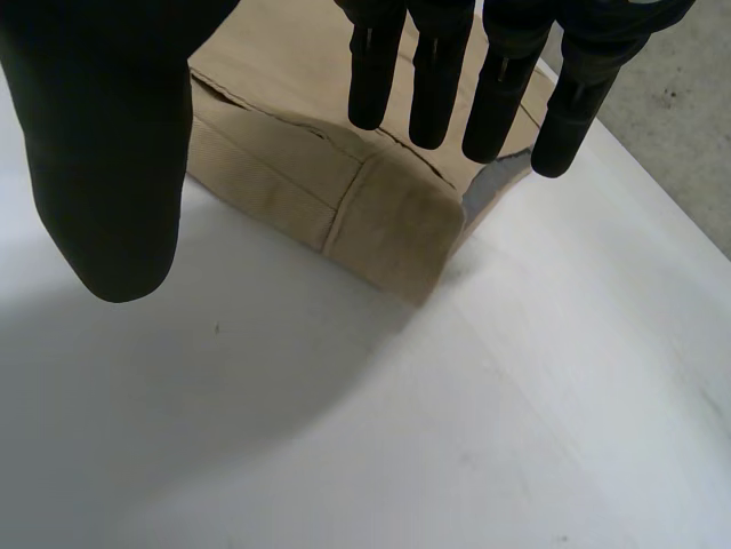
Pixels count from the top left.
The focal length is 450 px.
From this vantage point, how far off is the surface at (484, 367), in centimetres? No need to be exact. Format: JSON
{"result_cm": 18}
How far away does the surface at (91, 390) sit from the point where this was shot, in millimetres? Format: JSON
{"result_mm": 105}
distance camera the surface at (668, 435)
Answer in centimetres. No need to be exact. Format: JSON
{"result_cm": 23}
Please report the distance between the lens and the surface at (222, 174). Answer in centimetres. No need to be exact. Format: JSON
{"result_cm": 16}
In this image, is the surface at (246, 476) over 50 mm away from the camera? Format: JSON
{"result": true}
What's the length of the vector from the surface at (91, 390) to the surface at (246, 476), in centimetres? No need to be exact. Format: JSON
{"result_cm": 4}
